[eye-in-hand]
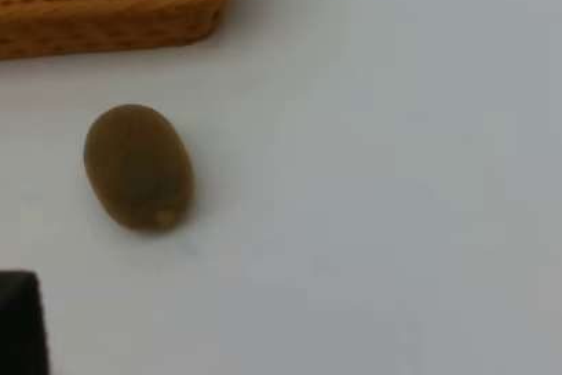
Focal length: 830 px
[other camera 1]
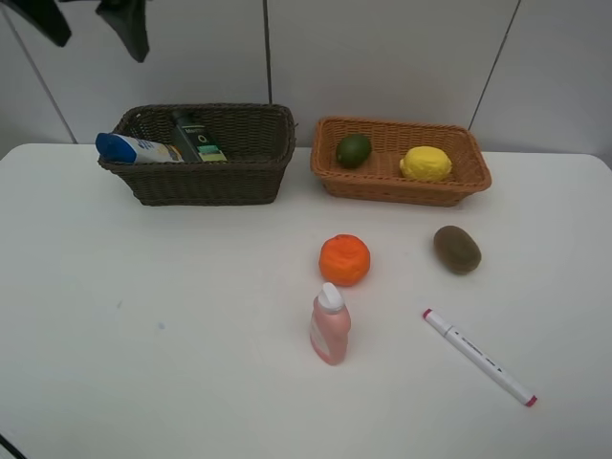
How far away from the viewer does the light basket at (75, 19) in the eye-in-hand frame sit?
50.3 centimetres
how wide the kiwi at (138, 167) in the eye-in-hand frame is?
5.3 centimetres
